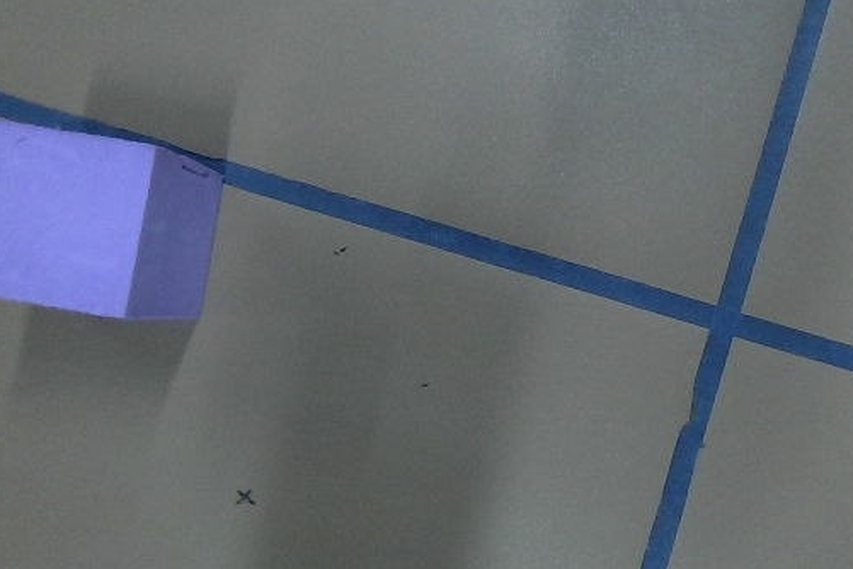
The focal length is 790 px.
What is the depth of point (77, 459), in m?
0.321
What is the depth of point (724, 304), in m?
0.325
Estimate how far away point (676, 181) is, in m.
0.328
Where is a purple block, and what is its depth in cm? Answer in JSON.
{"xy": [97, 227], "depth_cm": 26.6}
